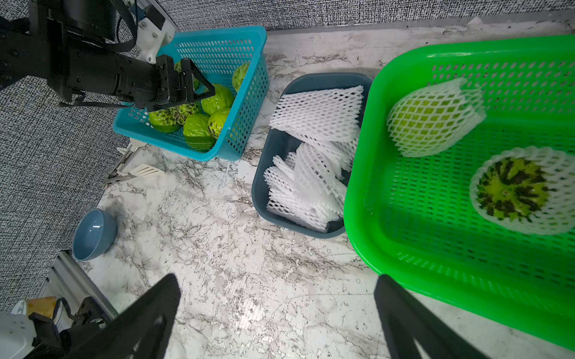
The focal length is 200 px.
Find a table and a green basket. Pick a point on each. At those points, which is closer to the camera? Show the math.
Table: at (249, 264), depth ≈ 36.6 cm
Green basket: at (357, 199), depth ≈ 23.6 cm
Comparison: 23.6 < 36.6
Closer to the camera: green basket
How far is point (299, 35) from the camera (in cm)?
49.2
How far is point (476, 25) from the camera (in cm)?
33.5
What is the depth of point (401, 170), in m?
0.311
